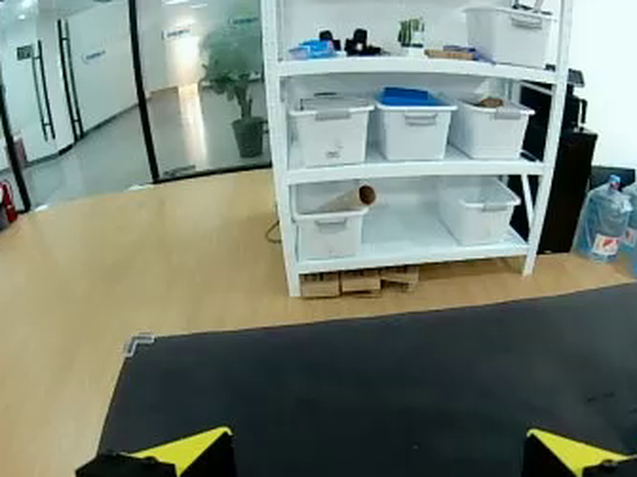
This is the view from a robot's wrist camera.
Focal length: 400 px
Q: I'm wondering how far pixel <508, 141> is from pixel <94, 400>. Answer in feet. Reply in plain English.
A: Looks like 6.2 feet.
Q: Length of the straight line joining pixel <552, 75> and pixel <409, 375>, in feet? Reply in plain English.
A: I get 4.8 feet.
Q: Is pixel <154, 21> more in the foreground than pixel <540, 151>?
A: no
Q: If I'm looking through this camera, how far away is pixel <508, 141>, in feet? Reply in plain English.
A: The camera is 4.8 feet from pixel <508, 141>.
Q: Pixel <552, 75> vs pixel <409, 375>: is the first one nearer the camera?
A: no
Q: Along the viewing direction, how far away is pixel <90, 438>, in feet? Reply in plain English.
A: Its depth is about 3.5 feet.
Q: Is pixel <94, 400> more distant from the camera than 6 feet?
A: no
